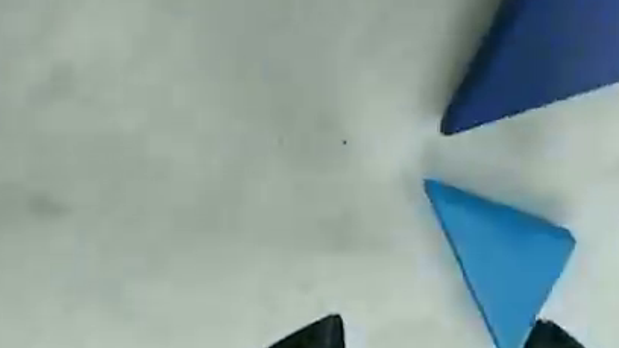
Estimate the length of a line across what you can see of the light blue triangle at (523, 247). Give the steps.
Actual size ≈ 2.5 cm
Edges: (463, 274), (565, 229)
Apparent size = √((565 − 463)² + (274 − 229)²) = 111 px
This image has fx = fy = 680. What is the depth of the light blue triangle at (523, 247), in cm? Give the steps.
Depth = focal length × actual size ÷ apparent size = 680 × 2.5 ÷ 111 = 15.3 cm
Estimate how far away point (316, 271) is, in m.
0.157
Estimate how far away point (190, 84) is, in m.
0.139
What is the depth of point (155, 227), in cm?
15.2
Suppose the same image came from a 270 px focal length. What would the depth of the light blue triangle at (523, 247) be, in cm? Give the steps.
Depth = focal length × actual size ÷ apparent size = 270 × 2.5 ÷ 111 = 6.1 cm
